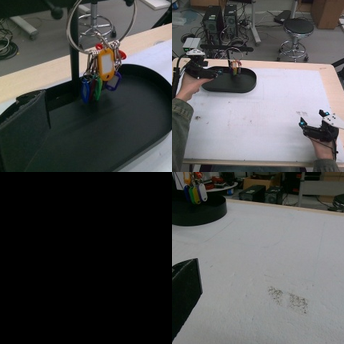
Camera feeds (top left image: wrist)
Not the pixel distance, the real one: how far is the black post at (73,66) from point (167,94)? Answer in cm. roughly 17.8 centimetres
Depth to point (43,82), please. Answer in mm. roughly 362 millimetres
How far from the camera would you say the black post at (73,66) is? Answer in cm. roughly 25.7 centimetres
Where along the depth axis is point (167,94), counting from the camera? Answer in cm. roughly 30.2 centimetres
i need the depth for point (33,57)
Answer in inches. roughly 55.2 inches
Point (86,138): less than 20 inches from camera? yes
